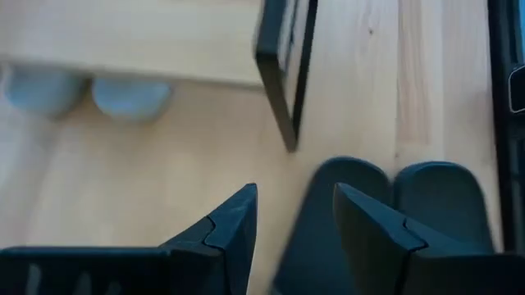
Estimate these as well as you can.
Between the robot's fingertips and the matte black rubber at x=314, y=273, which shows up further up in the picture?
The robot's fingertips
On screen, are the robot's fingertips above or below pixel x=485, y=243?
Above
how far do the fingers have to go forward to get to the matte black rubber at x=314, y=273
8.0 cm
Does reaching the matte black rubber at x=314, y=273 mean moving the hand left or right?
Right
